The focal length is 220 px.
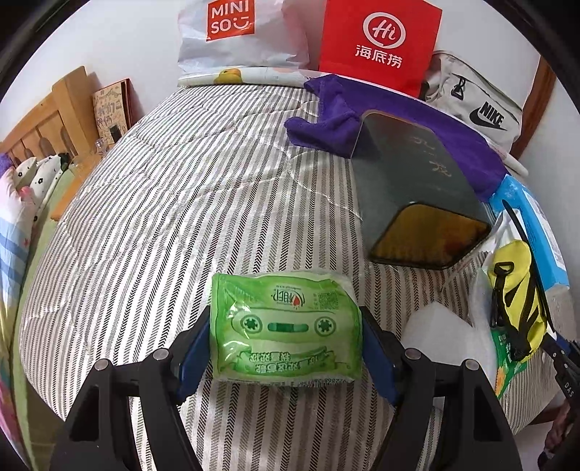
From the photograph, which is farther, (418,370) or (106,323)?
(106,323)

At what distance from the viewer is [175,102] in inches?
10.84

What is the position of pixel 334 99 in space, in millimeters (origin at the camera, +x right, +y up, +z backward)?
(59, 187, -222)

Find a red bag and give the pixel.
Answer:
(381, 40)

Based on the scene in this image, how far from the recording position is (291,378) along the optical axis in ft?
0.268

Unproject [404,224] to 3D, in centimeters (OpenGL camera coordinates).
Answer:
(6.6, 1.5, -11.1)

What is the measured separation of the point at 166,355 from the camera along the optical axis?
0.067 m

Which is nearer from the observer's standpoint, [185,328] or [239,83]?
[185,328]

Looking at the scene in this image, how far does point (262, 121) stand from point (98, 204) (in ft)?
0.690

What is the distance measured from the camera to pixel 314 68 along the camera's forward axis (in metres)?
0.340

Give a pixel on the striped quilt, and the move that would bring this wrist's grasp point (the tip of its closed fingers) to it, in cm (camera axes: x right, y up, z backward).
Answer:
[174, 188], offset (-9.7, 9.0, -4.1)

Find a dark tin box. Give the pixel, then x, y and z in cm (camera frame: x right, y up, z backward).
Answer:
(417, 181), at (7.3, 3.9, -10.4)

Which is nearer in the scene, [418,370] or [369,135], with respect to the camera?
[418,370]

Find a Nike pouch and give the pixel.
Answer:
(482,109)

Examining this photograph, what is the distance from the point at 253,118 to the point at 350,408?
1.000 ft

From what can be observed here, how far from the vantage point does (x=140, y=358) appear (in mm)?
101

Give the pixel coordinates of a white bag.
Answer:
[225,36]

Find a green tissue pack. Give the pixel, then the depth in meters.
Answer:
(286, 326), 0.084 meters

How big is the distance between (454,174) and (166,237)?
0.689ft

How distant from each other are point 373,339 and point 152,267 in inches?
5.50

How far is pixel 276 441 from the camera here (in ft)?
0.286

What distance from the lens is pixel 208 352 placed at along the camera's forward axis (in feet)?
0.278

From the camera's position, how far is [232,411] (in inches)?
3.72
